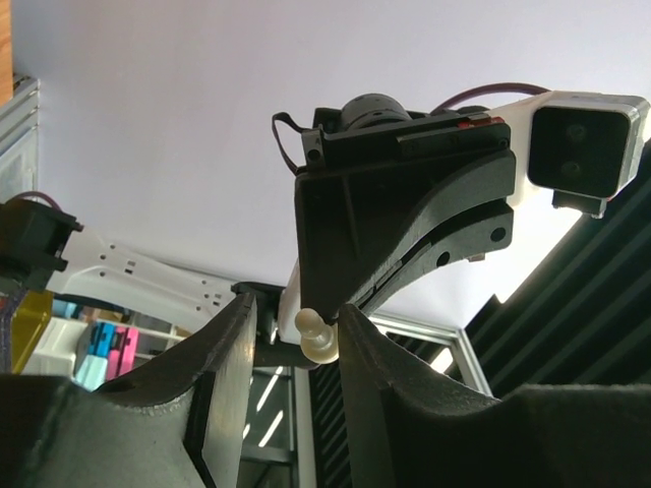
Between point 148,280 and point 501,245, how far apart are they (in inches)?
14.57

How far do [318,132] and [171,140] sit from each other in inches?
22.04

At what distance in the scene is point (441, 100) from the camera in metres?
0.705

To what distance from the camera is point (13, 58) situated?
59.8 cm

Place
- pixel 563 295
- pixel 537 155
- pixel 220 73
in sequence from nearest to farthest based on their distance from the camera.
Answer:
pixel 537 155 → pixel 220 73 → pixel 563 295

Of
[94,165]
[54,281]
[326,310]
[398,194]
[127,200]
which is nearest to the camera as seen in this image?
[326,310]

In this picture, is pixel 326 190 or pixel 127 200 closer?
pixel 326 190

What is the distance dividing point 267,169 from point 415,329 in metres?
0.513

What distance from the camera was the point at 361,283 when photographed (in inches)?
6.54

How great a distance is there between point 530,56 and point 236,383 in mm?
734

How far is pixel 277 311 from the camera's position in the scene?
1.814ft

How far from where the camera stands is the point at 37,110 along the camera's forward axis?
64.2 cm

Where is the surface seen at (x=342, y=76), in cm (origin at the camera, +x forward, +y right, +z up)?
(66.8, 2.4, 25.2)

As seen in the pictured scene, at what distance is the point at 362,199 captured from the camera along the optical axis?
203 millimetres

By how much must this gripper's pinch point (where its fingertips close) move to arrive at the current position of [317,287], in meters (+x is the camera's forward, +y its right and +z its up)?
(0.018, 0.008, 0.004)

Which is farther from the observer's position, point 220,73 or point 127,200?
point 127,200

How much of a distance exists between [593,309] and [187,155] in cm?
190.0

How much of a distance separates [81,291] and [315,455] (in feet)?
11.132

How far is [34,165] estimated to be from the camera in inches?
26.74

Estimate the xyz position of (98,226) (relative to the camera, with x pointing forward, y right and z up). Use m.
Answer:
(0.791, -0.425, 0.033)

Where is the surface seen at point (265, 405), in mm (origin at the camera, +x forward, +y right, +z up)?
(3568, -495, -1326)

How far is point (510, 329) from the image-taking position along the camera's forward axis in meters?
2.203

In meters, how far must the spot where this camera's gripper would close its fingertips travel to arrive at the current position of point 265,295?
0.404

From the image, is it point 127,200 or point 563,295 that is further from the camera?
point 563,295

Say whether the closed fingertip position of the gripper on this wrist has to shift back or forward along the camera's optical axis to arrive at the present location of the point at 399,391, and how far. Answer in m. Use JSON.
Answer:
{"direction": "back", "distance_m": 0.080}

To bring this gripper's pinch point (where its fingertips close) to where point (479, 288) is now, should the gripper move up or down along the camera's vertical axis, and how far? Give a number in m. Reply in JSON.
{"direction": "down", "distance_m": 0.076}

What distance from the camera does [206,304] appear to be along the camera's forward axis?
1.625 feet
